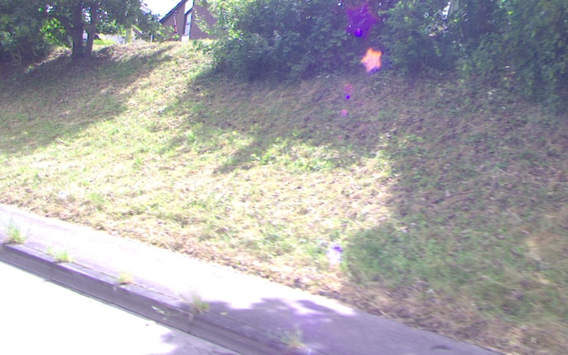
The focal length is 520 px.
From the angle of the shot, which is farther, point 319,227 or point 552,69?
point 552,69

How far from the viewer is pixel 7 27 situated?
1756 centimetres

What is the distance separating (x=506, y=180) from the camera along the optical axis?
23.8 feet

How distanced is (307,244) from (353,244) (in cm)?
62

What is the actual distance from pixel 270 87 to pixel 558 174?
805 centimetres

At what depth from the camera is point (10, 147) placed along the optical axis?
13103 millimetres

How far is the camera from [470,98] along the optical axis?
10.4 meters

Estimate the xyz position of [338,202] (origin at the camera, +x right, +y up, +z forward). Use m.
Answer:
(0.80, -0.35, 7.58)

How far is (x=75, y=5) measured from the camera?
1771 cm

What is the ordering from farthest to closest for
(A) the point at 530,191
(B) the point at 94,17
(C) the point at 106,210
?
(B) the point at 94,17 → (C) the point at 106,210 → (A) the point at 530,191

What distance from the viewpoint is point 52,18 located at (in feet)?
66.5

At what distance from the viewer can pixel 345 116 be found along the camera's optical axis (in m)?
10.8

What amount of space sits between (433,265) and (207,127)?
733cm

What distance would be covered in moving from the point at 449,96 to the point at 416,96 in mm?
713

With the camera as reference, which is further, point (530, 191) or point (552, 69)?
point (552, 69)

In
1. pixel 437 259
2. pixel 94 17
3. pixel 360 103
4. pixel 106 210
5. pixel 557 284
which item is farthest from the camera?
pixel 94 17

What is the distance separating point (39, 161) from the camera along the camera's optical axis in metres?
11.4

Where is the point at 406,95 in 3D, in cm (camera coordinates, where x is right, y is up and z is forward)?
(268, 172, 1120)

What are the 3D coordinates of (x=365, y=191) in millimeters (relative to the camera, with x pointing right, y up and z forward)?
(1243, -202, 7836)

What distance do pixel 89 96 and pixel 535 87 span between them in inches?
508

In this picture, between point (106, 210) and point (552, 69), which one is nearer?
point (106, 210)

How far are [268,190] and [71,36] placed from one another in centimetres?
1564

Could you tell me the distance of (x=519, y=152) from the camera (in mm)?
8011
